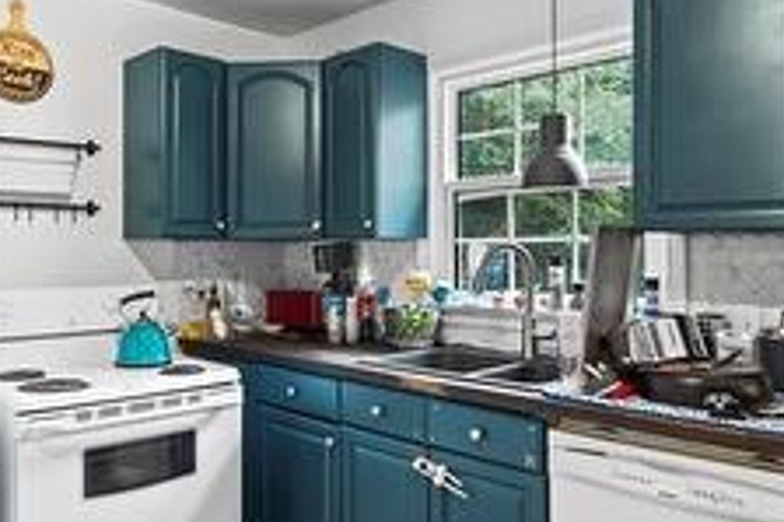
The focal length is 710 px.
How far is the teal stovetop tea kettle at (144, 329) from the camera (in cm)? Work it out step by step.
Edge pixels: (146, 289), (146, 368)
Real size ≈ 28.9 cm
Size in the image = 368 - 289 = 79 px
Depth = focal length × real size / size in the image = 710 × 28.9 / 79 = 259.7 cm
